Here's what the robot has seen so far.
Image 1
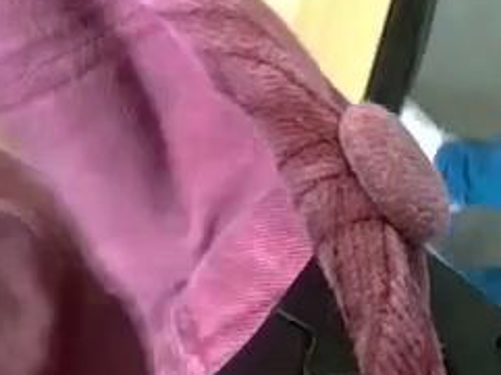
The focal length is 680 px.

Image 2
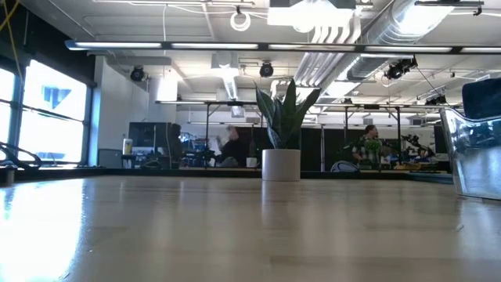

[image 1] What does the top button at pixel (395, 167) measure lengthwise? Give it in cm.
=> Roughly 2.2 centimetres.
